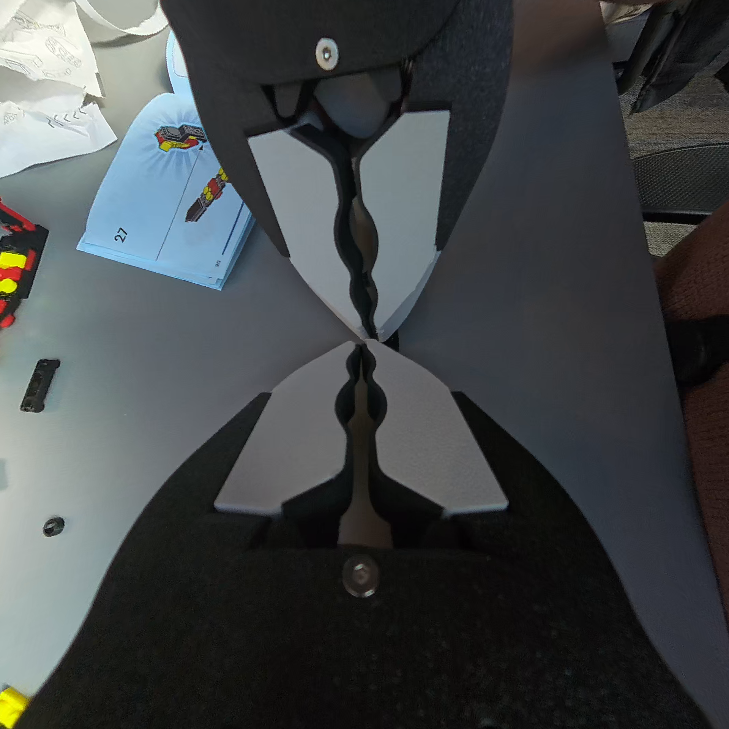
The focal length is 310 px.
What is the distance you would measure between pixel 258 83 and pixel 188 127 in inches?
6.11

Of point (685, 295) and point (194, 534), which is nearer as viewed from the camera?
point (194, 534)

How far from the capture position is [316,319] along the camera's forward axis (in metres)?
0.17

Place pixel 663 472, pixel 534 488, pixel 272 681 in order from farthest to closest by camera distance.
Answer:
pixel 663 472
pixel 534 488
pixel 272 681

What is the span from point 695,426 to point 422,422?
147mm

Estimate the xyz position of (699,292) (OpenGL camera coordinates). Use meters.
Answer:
(0.162, 0.035, -0.148)

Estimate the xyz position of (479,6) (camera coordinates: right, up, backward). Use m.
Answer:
(0.027, 0.084, -0.072)

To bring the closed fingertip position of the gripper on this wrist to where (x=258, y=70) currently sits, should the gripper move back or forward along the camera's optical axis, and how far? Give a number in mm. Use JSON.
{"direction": "back", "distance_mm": 61}

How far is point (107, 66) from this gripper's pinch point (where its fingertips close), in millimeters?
311

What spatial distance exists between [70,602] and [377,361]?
0.581 ft

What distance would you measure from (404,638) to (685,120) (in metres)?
1.77

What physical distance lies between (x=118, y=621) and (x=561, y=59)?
0.35 m

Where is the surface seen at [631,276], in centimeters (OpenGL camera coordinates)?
(14.5, 4.8, -16.6)

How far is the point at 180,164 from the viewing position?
192 mm

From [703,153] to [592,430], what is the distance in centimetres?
36.9

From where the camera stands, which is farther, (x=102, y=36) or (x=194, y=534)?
(x=102, y=36)

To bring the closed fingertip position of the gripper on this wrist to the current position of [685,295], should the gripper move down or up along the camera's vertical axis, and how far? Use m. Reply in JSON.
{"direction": "up", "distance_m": 0.025}

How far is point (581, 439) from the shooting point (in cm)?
14.5

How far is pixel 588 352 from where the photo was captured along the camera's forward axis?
0.16 meters

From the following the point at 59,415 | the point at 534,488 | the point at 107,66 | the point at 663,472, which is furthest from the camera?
the point at 107,66

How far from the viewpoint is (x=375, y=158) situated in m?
0.10

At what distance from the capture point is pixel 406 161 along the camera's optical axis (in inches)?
3.73

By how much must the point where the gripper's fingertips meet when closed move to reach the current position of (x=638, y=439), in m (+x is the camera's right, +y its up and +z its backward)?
(0.129, -0.045, 0.000)

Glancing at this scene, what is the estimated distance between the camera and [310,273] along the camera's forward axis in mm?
127

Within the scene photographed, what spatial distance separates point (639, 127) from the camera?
1.08 m

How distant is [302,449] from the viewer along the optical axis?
76 millimetres

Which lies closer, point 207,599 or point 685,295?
point 207,599
